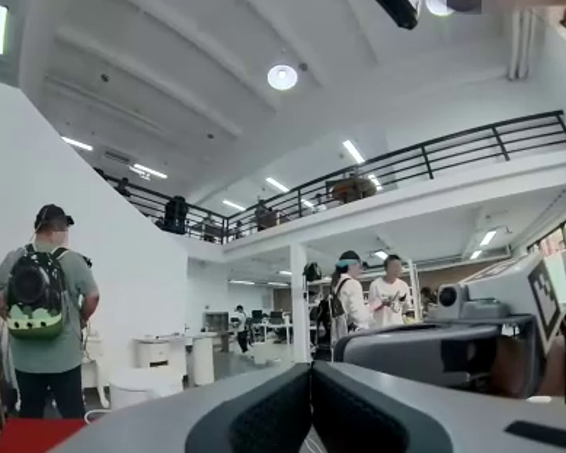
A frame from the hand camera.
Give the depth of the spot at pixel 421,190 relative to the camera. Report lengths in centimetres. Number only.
287.4
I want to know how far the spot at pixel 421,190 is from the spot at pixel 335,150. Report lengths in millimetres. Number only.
3101
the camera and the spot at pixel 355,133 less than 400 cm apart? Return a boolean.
False
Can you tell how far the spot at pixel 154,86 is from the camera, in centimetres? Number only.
405.5
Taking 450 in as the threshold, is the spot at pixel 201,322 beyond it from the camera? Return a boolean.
False
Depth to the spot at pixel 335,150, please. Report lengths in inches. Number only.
218.7
